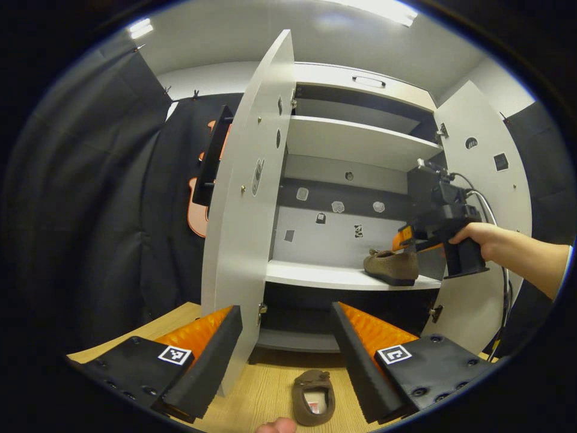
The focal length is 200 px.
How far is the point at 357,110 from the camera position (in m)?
0.571

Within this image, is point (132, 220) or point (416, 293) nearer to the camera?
point (416, 293)

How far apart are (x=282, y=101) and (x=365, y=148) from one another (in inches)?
14.73

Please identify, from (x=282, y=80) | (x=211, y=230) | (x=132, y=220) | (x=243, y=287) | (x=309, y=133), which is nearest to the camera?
(x=211, y=230)

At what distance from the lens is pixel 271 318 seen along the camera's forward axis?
21.66 inches

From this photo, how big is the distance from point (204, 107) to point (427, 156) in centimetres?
121.3

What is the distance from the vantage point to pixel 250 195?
22.6 cm

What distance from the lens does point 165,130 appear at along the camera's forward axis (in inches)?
32.16

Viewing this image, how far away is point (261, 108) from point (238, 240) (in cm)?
18.4

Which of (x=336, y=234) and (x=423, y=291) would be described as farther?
(x=336, y=234)

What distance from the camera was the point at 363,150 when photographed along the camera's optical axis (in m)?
0.591

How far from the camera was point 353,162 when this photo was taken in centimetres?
70.6

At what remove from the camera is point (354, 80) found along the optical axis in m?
0.457

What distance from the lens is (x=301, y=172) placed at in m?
0.718

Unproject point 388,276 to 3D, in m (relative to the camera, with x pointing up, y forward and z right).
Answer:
(-0.160, 0.387, 0.236)

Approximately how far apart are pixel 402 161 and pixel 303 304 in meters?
0.707

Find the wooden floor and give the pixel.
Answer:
(257, 396)

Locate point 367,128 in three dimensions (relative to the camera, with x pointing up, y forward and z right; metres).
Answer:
(0.282, 0.460, 0.224)
